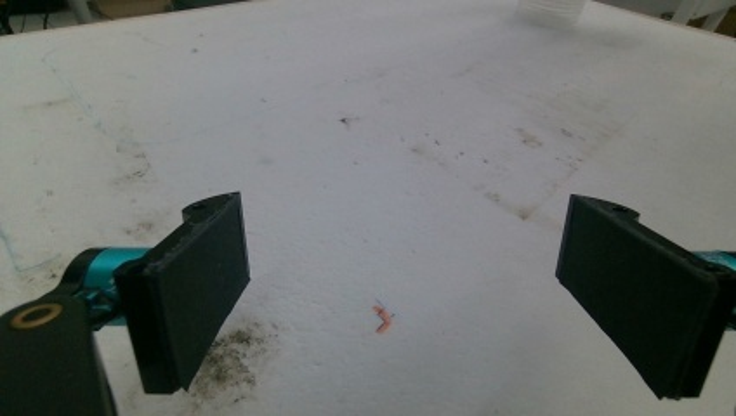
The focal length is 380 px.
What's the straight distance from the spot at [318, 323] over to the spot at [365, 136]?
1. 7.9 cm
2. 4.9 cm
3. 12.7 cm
3
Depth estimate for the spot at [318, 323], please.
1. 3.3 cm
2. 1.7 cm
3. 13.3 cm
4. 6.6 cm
3
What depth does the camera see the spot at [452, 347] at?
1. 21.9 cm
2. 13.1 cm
2
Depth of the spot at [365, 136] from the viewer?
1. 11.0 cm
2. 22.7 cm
2
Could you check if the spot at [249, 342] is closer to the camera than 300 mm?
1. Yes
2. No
1
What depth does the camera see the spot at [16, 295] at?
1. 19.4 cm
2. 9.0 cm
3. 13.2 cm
3
